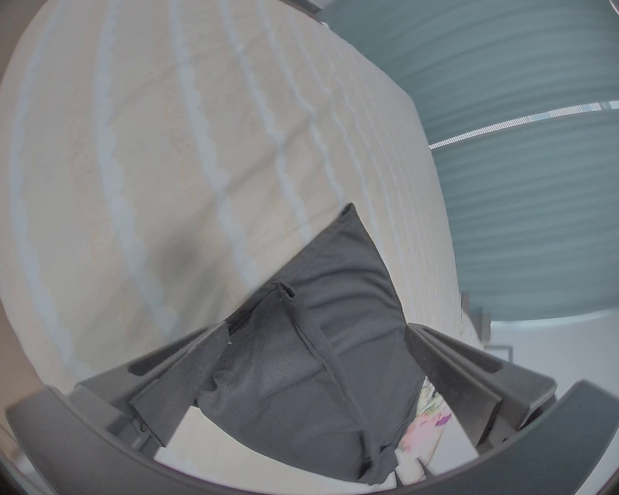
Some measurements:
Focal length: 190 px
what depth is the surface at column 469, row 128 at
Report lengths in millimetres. about 924 mm
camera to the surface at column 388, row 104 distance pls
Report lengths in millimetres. about 506 mm
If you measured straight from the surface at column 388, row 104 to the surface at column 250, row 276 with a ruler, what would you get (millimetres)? about 674 mm
